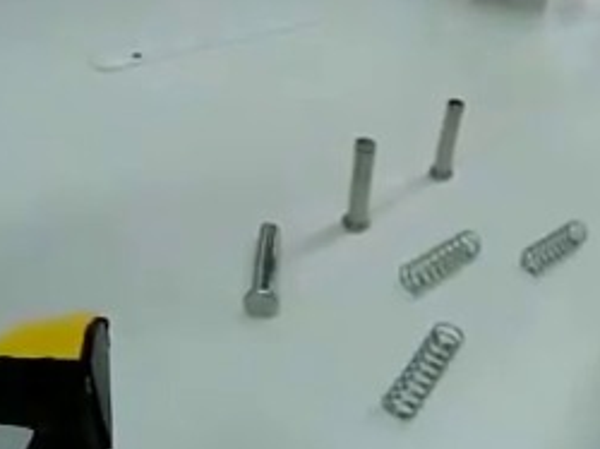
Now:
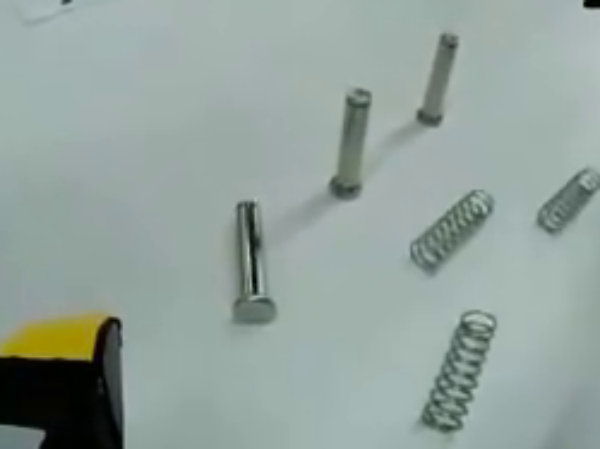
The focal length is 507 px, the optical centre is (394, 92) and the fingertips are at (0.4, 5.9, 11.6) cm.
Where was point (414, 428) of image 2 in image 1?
[376, 413]
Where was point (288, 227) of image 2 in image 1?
[302, 249]
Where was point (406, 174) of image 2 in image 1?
[410, 215]
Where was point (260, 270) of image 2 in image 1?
[273, 279]
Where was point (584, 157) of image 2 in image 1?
[574, 211]
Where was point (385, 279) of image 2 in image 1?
[377, 300]
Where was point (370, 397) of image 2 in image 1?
[353, 392]
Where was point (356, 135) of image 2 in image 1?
[364, 178]
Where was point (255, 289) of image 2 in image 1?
[264, 289]
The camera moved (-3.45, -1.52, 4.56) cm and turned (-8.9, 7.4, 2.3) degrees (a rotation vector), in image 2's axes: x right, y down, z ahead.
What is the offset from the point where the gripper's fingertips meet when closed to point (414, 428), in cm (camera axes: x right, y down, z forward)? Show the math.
Match in image 1: (376, 413)
Lens distortion: large, but it mostly cancels out here
Without the rotation = (376, 413) rotated by (8.9, -7.4, -2.3) degrees = (324, 316)
Disparity in y = 316 - 428 = -112 px
Pixels from centre = 316 - 92 = 224 px
Depth = (focal length * move down - pixels from centre * move ahead) / disparity = (507 * (-1.52) - 224 * 4.56) / (-112) = (-770.64 - 1021.44) / (-112) = -1792.08 / (-112) = 16.0 cm
Right of the camera ≈ 0.7 cm
Down from the camera ≈ 12.6 cm
From the fingertips = (right, down, depth) - fingertips = (0.7, 12.6, 16.0) - (0.4, 5.9, 11.6) = (0.3, 6.7, 4.4) cm
Between the fingers? no
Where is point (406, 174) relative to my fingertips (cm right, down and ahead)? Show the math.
Match in image 1: (410, 215)
Lens distortion: small
Without the rotation = (410, 215) rotated by (8.9, -7.4, -2.3) degrees = (348, 135)
Disparity in x = 348 - 406 = -58 px
Pixels from centre = 348 - 394 = -46 px
Depth = (focal length * move right - pixels from centre * move ahead) / disparity = (507 * (-3.45) - (-46) * 4.56) / (-58) = (-1749.15 - (-209.76)) / (-58) = -1539.39 / (-58) = 26.5 cm
Right of the camera = (x - centre x) * depth / focal length = (406 - 394) * 26.5 / 507 = 0.6 cm
Down from the camera = (y - centre y) * depth / focal length = (174 - 92) * 26.5 / 507 = 4.3 cm
From the fingertips = (right, down, depth) - fingertips = (0.6, 4.3, 26.5) - (0.4, 5.9, 11.6) = (0.2, -1.6, 14.9) cm
Between the fingers? no
